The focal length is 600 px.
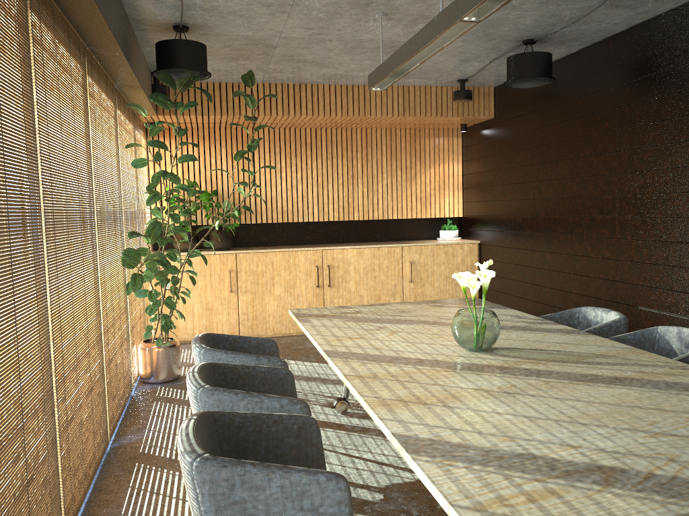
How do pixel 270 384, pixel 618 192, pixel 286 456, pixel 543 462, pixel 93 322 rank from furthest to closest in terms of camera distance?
1. pixel 618 192
2. pixel 93 322
3. pixel 270 384
4. pixel 286 456
5. pixel 543 462

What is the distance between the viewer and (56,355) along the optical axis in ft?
10.6

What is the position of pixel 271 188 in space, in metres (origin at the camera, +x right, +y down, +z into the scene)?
(-1.11, -1.06, 9.10)

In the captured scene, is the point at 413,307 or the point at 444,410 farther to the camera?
the point at 413,307

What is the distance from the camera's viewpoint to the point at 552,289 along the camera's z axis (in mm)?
7299

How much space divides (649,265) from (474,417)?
13.1ft

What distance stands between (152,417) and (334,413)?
5.33 ft

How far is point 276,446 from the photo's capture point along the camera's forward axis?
2.77m

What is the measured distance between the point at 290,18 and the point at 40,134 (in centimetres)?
280

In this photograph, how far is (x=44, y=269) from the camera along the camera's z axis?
3071 mm

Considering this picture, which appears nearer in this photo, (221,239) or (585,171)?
(585,171)

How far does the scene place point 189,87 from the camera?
17.5 feet

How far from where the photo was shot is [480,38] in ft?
19.8

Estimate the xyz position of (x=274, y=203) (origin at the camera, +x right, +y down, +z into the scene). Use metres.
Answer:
(-1.06, -0.84, 9.09)

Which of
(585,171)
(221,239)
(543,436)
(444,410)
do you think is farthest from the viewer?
(221,239)

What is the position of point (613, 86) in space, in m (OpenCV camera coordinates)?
(2.72, -1.74, 6.04)

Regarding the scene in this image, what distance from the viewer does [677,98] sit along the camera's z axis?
5232 millimetres

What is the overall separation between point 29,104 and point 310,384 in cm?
404

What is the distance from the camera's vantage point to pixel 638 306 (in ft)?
19.1

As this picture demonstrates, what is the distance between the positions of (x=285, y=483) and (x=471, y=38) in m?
5.12

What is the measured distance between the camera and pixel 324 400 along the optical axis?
5.67 meters

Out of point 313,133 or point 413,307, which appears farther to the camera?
point 313,133

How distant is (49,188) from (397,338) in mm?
2309
